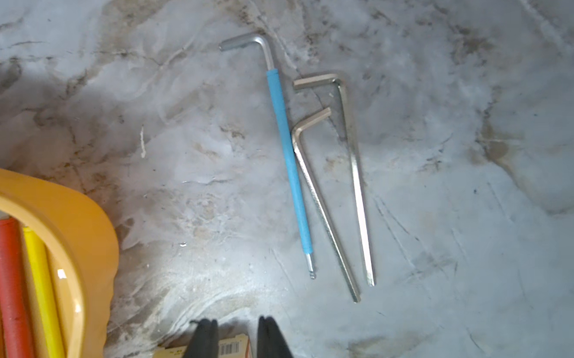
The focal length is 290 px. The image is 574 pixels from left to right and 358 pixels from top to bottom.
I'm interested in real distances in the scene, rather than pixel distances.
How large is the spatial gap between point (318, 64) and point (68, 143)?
6.36 inches

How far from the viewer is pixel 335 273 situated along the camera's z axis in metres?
0.201

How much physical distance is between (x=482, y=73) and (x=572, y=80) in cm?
5.1

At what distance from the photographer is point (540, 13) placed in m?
0.187

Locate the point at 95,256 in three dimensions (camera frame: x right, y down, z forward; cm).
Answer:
(-9.8, 3.7, 13.6)

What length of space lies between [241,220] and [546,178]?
0.187m

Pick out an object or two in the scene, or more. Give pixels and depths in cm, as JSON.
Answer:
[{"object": "blue hex key", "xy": [290, 152], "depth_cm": 18.1}, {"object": "box", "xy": [94, 259], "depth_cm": 13.4}]

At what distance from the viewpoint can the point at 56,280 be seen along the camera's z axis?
0.172 meters

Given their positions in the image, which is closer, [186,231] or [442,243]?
[186,231]

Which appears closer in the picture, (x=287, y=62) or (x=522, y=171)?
(x=287, y=62)

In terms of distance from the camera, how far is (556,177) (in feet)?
0.676

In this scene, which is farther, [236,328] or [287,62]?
[236,328]

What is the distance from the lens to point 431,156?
0.194 meters

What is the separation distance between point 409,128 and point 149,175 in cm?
16.3

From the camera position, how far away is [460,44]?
18.5 cm

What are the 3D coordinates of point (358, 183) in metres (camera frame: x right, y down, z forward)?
(0.042, 0.002, 0.190)

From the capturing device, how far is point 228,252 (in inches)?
7.43

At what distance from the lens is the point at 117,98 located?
0.163 meters
